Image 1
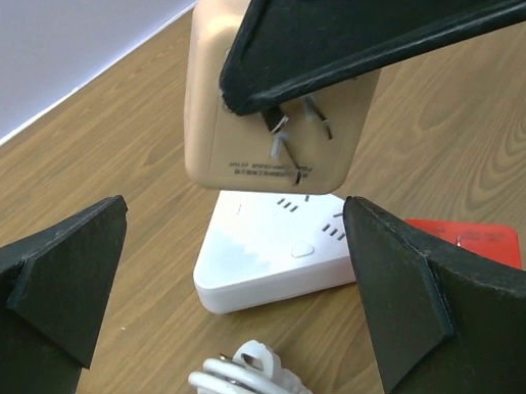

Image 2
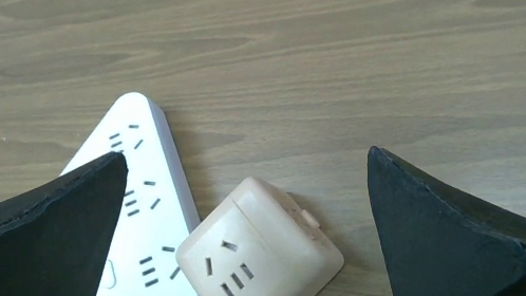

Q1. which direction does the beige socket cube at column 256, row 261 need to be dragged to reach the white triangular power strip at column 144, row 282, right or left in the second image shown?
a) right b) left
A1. b

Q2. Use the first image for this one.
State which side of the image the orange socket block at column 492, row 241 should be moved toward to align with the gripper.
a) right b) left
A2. b

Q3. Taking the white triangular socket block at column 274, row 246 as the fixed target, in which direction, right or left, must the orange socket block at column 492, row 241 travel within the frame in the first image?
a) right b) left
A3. b

